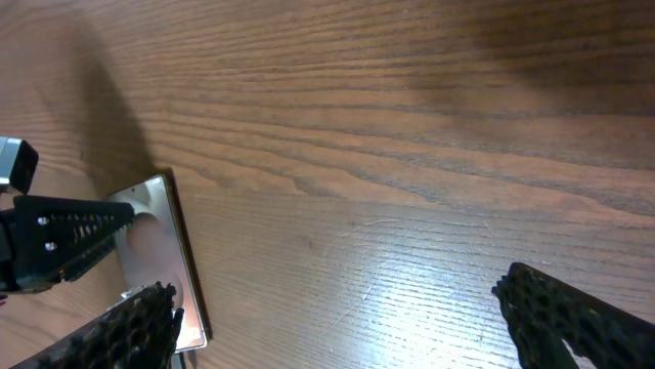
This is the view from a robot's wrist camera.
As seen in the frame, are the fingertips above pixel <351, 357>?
Yes.
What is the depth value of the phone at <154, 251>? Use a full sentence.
Relative to the camera, the phone at <154, 251> sits at a depth of 32.2 centimetres.
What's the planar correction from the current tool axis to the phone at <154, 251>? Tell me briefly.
Move the gripper 16.7 centimetres left and 12.3 centimetres down.
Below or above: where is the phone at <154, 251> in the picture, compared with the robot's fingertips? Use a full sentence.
In the picture, the phone at <154, 251> is above the robot's fingertips.
